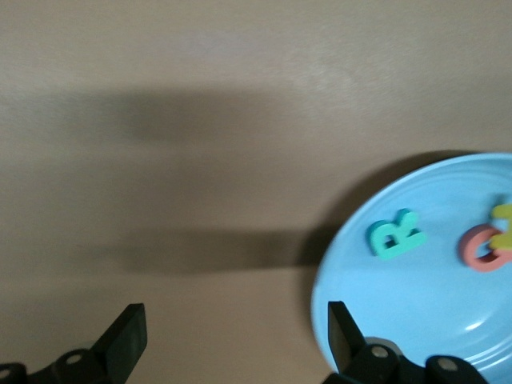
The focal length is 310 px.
The left-right offset of the blue plate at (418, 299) with respect to the end effector is 130 millimetres to the right.
The approach depth from the fingertips to the blue plate is about 58 millimetres.
